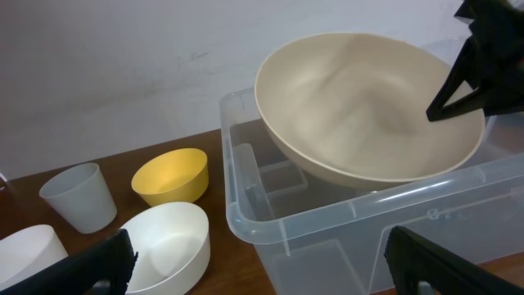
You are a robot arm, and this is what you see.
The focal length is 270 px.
To line the gripper up with the white bowl near x=348, y=85, it should move 101 millimetres to the right and 1 millimetre up.
Measured sideways from the fingers, the position of the yellow bowl near x=172, y=179 is 153 millimetres to the left.
The fingertips would come level with the white bowl near x=348, y=85 after a forward move of 243 millimetres.
The yellow bowl near x=172, y=179 lies ahead of the gripper tips, along the gripper axis, by 307 millimetres.
